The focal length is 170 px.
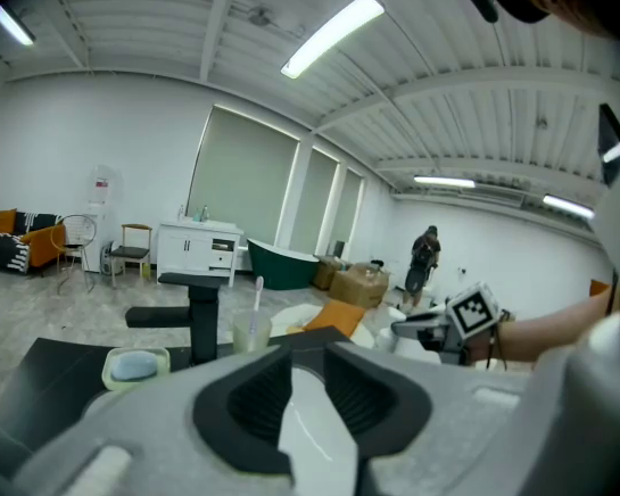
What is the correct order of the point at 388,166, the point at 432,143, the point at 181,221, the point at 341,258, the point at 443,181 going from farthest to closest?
the point at 341,258 → the point at 388,166 → the point at 443,181 → the point at 432,143 → the point at 181,221

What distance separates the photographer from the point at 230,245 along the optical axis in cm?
208.8

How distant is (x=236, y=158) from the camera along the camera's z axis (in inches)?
92.50

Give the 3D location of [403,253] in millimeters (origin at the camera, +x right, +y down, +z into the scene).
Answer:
(2488, 116, 4296)

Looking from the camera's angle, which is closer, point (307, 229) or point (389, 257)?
point (307, 229)

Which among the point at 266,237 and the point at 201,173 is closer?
the point at 201,173

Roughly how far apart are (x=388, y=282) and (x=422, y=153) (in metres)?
2.403

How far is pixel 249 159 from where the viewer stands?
246.8 cm

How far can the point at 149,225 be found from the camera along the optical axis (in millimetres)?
1811

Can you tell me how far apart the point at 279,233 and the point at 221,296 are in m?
1.512

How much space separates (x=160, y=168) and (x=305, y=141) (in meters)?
2.317

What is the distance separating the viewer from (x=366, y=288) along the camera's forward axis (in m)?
2.347

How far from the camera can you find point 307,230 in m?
3.381

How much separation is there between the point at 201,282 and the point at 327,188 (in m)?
3.444

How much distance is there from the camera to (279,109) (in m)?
2.159

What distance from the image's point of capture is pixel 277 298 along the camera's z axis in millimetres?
2217

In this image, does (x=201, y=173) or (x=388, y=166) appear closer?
(x=201, y=173)

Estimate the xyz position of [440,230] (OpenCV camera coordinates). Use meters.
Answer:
(3.164, -0.461, 3.626)

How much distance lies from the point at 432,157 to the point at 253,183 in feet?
10.380

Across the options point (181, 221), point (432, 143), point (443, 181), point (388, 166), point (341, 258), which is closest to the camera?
point (181, 221)

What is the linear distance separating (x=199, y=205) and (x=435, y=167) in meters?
3.872

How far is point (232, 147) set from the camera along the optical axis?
227.6 centimetres

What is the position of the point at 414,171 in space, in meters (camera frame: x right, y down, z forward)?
(2.295, -1.703, 3.325)
